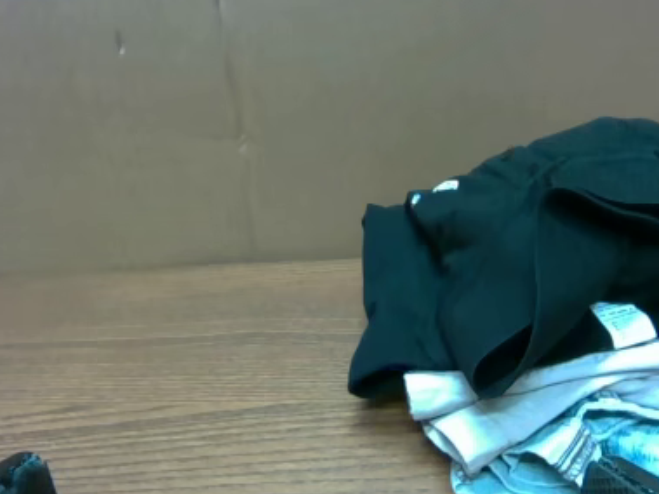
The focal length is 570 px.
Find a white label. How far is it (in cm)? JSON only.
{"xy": [623, 317], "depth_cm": 31.6}
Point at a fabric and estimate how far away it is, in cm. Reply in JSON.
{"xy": [585, 221], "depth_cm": 29.6}
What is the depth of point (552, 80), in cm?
54.7
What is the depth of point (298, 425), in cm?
38.7
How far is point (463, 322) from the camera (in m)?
0.316
